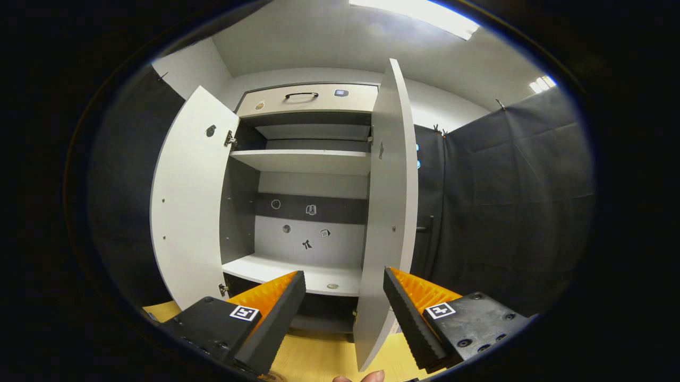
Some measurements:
From the lens, the point at column 329, row 166 is about 62 cm away.
From the lens, the point at column 332, row 177 is about 75 cm away.
From the lens, the point at column 233, row 96 is about 107 cm away.
Comparing the point at column 317, row 272 and the point at column 330, row 76, the smaller distance from the camera belongs to the point at column 317, row 272.
The photo places the point at column 393, row 208 at a depth of 23 cm.
